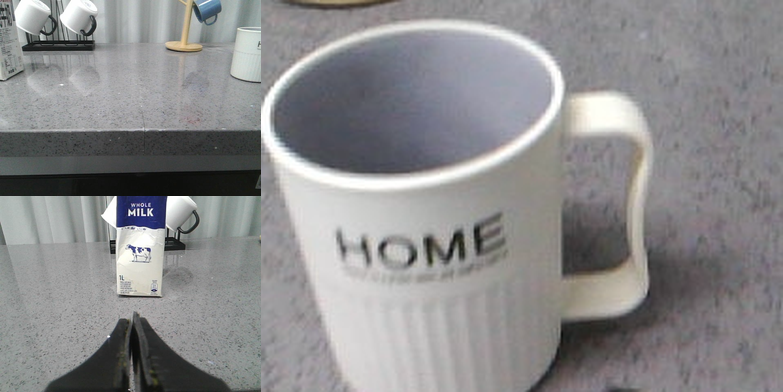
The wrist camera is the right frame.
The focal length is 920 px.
[INFO] the cup @ (x=428, y=219) breadth: 99 mm
[INFO] the cup @ (x=428, y=219) camera distance: 217 mm
